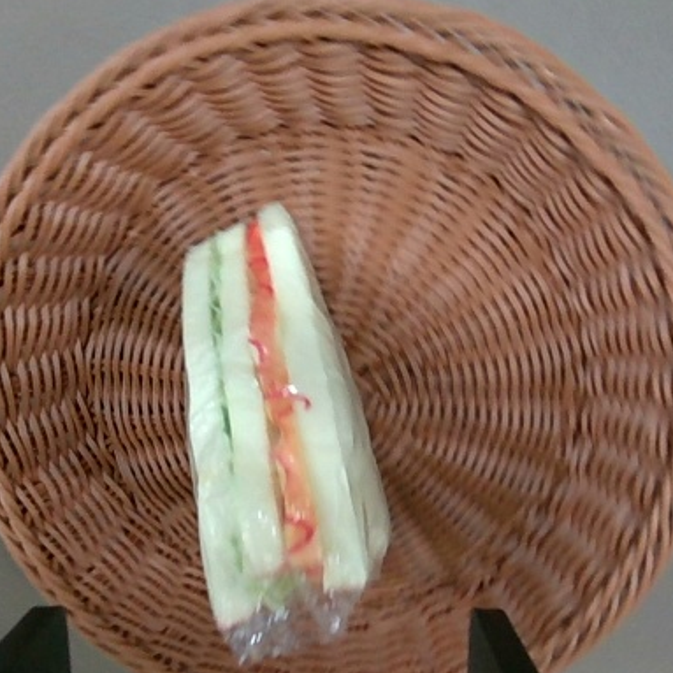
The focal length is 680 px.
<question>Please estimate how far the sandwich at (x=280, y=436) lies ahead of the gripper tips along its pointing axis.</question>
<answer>roughly 5.9 centimeters</answer>
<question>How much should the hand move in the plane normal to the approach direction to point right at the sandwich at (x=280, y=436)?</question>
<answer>0.2 centimeters to the left / 3.2 centimeters up</answer>
